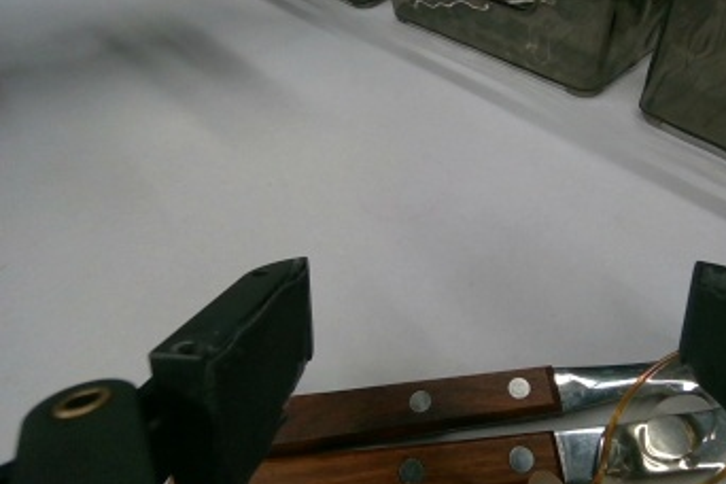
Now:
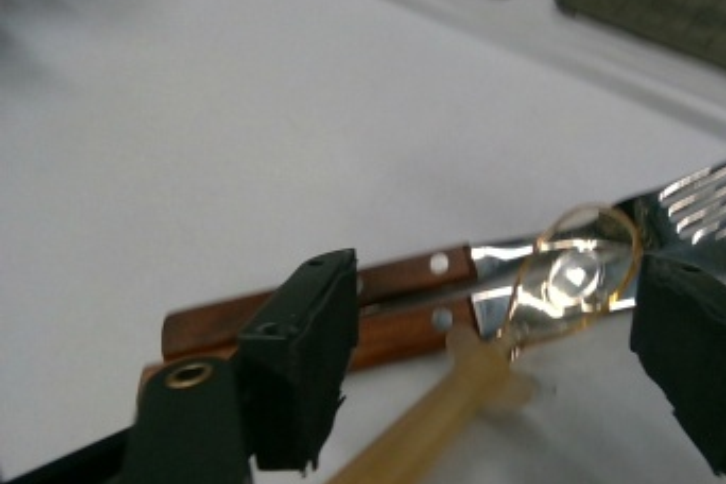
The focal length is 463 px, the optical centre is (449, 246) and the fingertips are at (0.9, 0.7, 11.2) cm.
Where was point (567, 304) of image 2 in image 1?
[671, 459]
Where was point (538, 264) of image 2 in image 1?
[636, 403]
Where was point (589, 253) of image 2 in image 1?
[700, 396]
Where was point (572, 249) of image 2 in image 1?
[679, 392]
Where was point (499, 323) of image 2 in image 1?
[587, 471]
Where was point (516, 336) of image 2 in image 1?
out of view
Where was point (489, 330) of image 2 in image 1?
[574, 477]
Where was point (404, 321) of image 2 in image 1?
[476, 455]
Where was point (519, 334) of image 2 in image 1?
out of view
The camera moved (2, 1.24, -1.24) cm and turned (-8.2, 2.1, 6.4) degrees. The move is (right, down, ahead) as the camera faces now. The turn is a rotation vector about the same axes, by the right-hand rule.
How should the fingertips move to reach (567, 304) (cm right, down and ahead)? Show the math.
In image 1: (671, 459)
Lens distortion: small
Corrected for the turn = (671, 459) rotated by (8.2, -2.1, -6.4) degrees = (658, 358)
Shift in x = 658 - 567 = 91 px
Pixels from centre = 658 - 449 = 209 px
Depth = (focal length * move right - pixels from centre * move ahead) / shift = (463 * 2 - 209 * (-1.24)) / 91 = (926 - (-259.16)) / 91 = 1185.16 / 91 = 13.0 cm
Right of the camera = (x - centre x) * depth / focal length = (567 - 449) * 13.0 / 463 = 3.3 cm
Down from the camera = (y - centre y) * depth / focal length = (304 - 246) * 13.0 / 463 = 1.6 cm
From the fingertips = (right, down, depth) - fingertips = (3.3, 1.6, 13.0) - (0.9, 0.7, 11.2) = (2.4, 0.9, 1.8) cm
Between the fingers? maybe
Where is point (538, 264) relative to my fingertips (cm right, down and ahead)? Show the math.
In image 1: (636, 403)
Lens distortion: small
Corrected for the turn = (636, 403) rotated by (8.2, -2.1, -6.4) degrees = (623, 311)
Shift in x = 623 - 538 = 85 px
Pixels from centre = 623 - 449 = 174 px
Depth = (focal length * move right - pixels from centre * move ahead) / shift = (463 * 2 - 174 * (-1.24)) / 85 = (926 - (-215.76)) / 85 = 1141.76 / 85 = 13.4 cm
Right of the camera = (x - centre x) * depth / focal length = (538 - 449) * 13.4 / 463 = 2.6 cm
Down from the camera = (y - centre y) * depth / focal length = (264 - 246) * 13.4 / 463 = 0.5 cm
From the fingertips = (right, down, depth) - fingertips = (2.6, 0.5, 13.4) - (0.9, 0.7, 11.2) = (1.7, -0.2, 2.2) cm
Between the fingers? no
